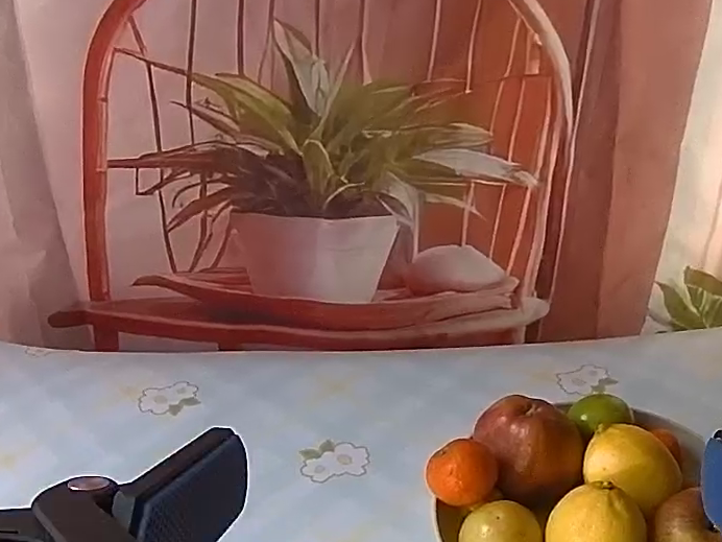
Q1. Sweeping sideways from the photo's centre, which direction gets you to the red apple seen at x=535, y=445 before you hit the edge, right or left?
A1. right

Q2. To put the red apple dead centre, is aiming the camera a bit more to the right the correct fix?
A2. yes

